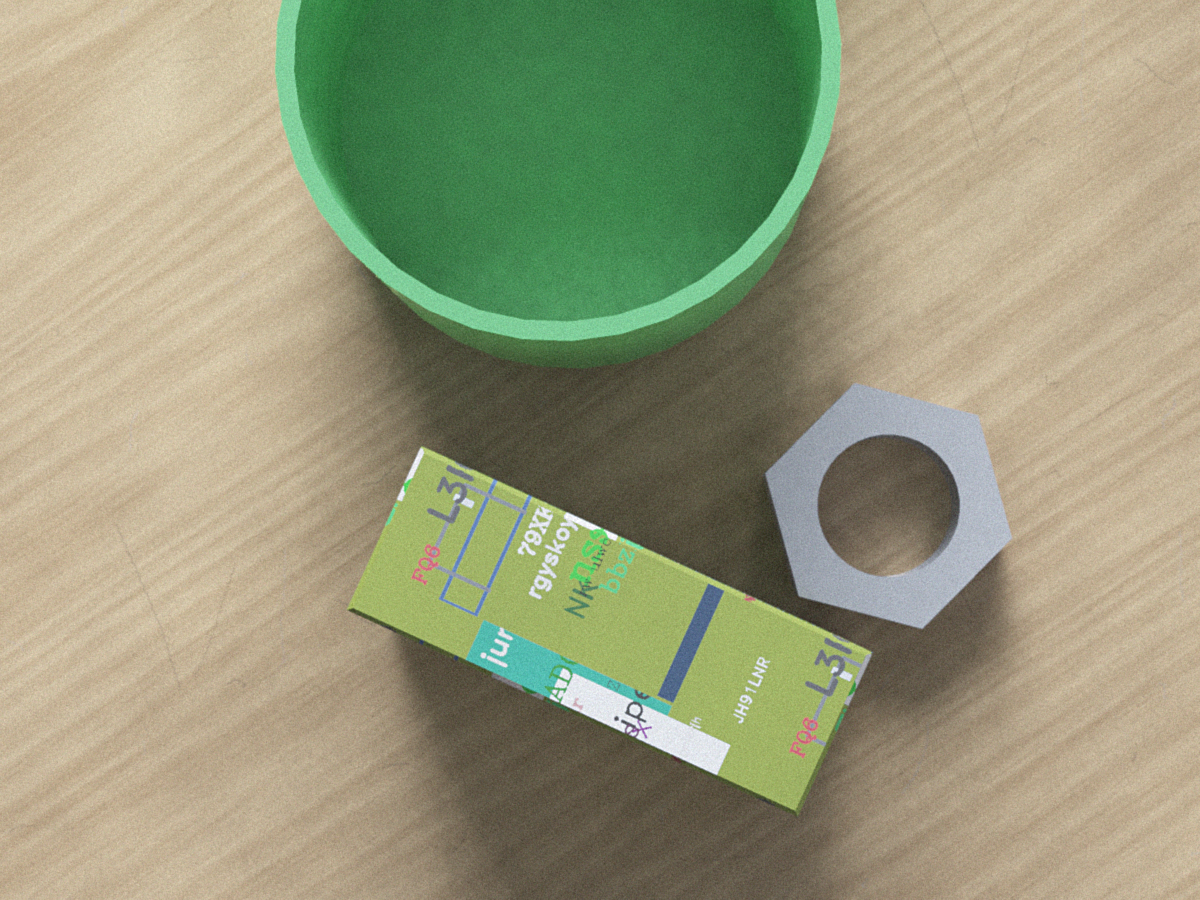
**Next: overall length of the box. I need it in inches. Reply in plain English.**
Maybe 3 inches.

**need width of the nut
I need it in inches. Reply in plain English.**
It's about 2 inches across.

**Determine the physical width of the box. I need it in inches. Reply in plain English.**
Best guess: 1 inch.

